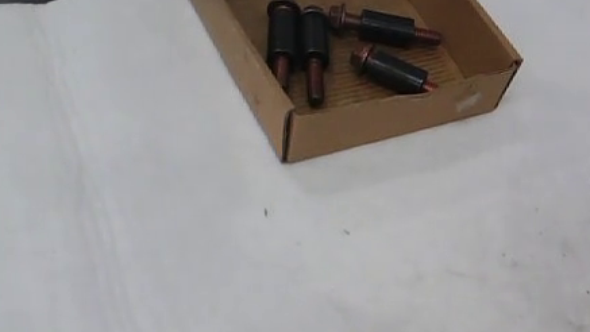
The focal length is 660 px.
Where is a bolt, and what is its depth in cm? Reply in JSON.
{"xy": [376, 26], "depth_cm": 42.6}
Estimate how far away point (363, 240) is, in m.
0.345
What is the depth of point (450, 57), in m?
0.445
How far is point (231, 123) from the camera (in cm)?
37.0
